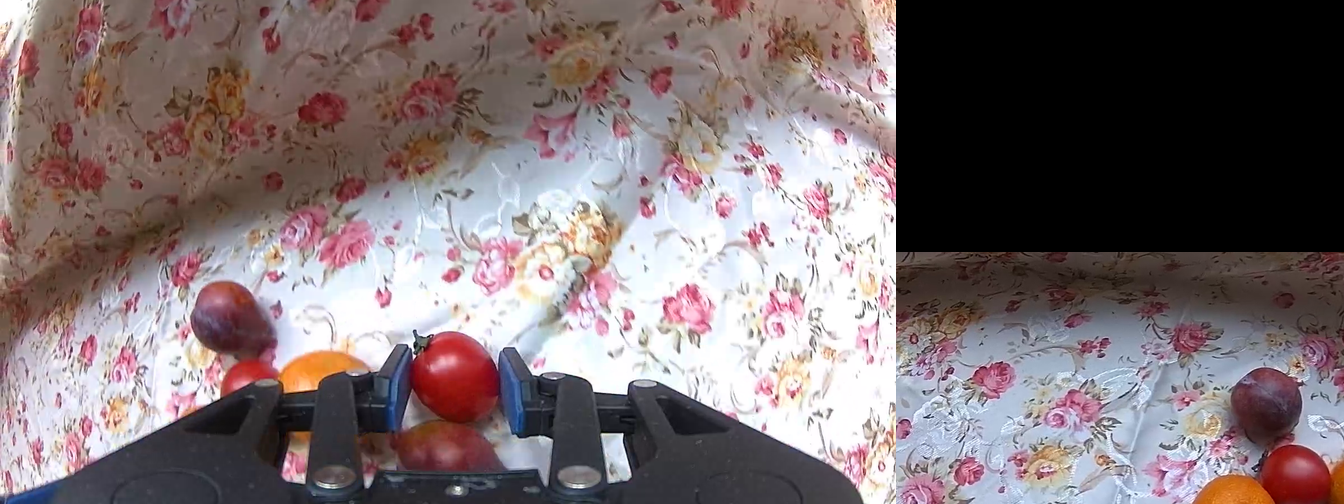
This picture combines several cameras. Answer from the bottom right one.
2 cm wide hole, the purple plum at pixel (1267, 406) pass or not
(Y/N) N
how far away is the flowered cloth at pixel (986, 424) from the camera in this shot roughly 22.9 cm
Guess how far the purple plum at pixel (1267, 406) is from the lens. roughly 21.7 cm
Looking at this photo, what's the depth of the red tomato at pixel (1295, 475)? roughly 20.8 cm
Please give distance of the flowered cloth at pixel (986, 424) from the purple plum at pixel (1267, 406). roughly 15.3 cm
